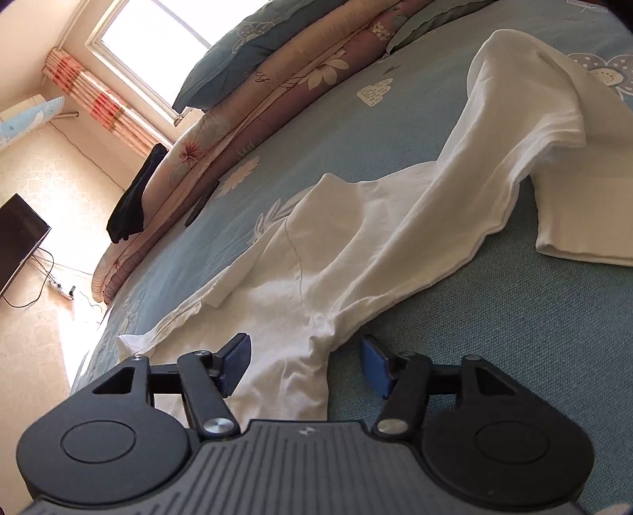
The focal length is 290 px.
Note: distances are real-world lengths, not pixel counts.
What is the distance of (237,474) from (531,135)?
0.180m

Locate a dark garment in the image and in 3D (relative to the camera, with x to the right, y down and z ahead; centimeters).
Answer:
[130,206], at (-63.8, -23.8, 90.8)

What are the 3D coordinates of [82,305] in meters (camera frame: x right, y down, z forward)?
(-1.544, 0.228, 1.577)

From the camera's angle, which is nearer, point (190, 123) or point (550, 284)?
point (550, 284)

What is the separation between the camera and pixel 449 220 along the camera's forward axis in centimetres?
14.4

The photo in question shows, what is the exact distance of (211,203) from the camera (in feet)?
2.307

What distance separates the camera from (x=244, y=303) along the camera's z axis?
0.266 meters

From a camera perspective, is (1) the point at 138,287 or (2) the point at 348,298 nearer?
(2) the point at 348,298

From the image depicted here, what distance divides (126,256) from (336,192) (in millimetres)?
1171

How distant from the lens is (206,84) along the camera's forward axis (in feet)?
2.127

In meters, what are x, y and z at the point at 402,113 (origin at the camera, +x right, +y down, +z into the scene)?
(0.114, -0.191, 0.305)

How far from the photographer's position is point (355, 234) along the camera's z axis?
0.706ft

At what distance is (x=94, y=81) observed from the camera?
169.7 cm

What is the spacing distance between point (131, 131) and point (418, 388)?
2.855 meters

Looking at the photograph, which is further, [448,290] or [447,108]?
[447,108]

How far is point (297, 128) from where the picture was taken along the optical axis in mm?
609

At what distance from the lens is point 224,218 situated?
1.748 feet

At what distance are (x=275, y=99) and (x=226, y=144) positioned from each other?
0.673 feet
